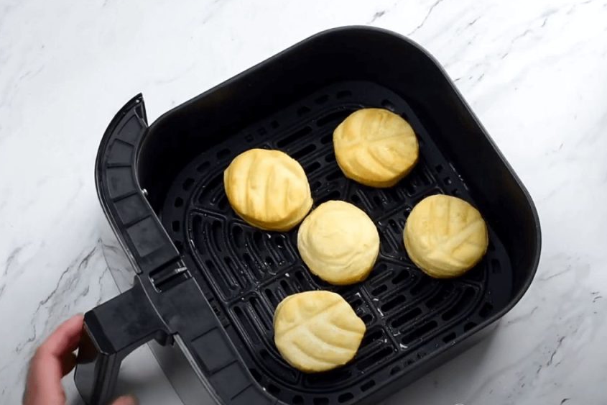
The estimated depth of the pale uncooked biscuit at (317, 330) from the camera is 974 mm.
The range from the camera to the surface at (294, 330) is 974 mm.
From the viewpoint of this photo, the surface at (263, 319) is 1007 mm away.
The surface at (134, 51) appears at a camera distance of 1107 mm.
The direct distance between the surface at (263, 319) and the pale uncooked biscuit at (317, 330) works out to 54 mm.
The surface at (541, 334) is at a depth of 1038 mm.
